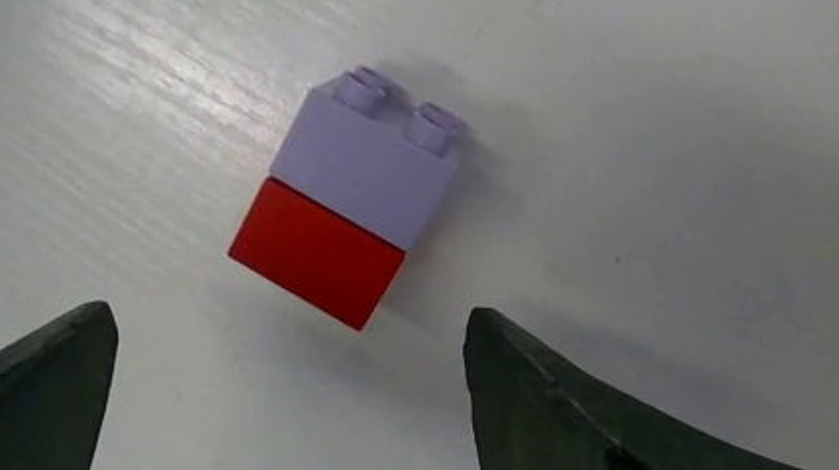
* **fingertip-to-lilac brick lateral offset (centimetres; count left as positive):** -1.7
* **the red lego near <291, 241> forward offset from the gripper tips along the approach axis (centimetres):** 1.6
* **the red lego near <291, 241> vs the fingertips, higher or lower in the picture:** higher
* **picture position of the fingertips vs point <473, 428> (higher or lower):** higher
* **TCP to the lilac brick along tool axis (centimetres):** 2.5
